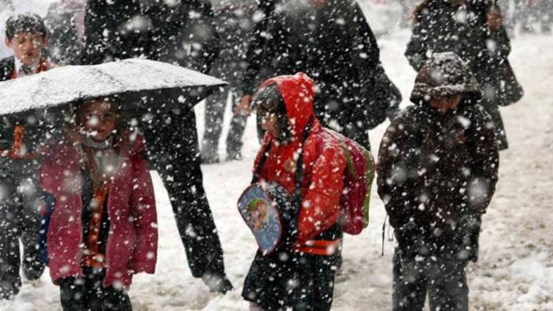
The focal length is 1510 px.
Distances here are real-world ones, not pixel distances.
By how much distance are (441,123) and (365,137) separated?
10.9 feet

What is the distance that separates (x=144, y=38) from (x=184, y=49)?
1309 mm

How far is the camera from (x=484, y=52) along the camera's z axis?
43.8ft

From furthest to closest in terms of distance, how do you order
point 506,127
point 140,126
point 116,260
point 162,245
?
point 506,127
point 162,245
point 140,126
point 116,260

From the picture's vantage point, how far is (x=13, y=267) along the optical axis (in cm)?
1099

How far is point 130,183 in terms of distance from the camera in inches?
311

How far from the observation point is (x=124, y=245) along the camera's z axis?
7738mm

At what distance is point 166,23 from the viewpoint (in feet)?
40.5

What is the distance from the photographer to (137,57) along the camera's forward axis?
452 inches

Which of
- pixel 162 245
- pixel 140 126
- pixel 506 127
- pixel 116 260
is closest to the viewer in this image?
pixel 116 260

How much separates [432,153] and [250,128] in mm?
18172

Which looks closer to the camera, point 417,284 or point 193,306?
point 417,284

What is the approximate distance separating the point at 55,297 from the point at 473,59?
439 cm

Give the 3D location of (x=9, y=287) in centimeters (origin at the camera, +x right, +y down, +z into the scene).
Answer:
(-194, 96, 1091)

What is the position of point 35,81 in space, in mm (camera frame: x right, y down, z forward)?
(-1265, -389, 7918)

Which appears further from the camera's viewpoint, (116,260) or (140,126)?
(140,126)

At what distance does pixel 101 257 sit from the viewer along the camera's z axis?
791 centimetres

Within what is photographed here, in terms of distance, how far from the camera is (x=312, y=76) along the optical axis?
11242mm

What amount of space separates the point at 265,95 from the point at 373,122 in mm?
4504

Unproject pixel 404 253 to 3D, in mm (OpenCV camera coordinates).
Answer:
(752, 574, 8852)

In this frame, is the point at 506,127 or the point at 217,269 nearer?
the point at 217,269

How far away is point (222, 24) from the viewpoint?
70.2 ft

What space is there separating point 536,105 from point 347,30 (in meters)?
13.7
